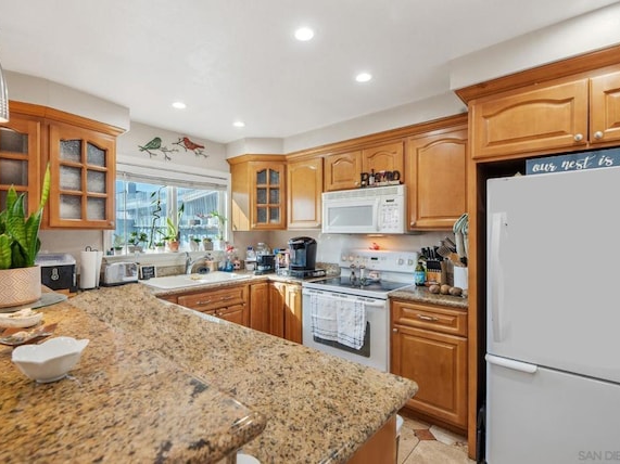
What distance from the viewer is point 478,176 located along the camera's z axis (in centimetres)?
189

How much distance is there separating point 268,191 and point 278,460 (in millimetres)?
3201

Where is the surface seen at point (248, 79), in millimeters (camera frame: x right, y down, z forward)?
(-419, -1046, 2204)

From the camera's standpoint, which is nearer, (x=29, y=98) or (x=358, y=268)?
(x=29, y=98)

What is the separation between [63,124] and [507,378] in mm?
3312

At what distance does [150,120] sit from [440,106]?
260 centimetres

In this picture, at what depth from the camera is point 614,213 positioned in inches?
54.1

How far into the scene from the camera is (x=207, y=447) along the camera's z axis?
42 cm

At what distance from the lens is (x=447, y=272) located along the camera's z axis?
2.54m

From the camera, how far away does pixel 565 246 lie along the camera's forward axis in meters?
1.48

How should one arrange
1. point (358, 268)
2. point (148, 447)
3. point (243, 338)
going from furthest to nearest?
point (358, 268), point (243, 338), point (148, 447)

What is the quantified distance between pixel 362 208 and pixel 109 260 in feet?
7.66

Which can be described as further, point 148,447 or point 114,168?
point 114,168

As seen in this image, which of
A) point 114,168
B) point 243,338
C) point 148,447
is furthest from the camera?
point 114,168

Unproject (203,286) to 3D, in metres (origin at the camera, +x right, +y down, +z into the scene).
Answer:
(-0.93, 0.48, 2.85)

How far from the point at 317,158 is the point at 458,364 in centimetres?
226

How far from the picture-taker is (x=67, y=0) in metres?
1.47

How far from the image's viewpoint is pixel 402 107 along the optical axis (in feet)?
8.68

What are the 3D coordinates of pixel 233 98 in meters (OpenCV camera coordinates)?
(-0.59, -1.05, 2.52)

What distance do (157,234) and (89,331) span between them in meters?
2.61

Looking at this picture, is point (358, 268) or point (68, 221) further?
point (358, 268)

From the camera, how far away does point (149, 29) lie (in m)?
1.66

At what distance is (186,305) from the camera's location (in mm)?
2727
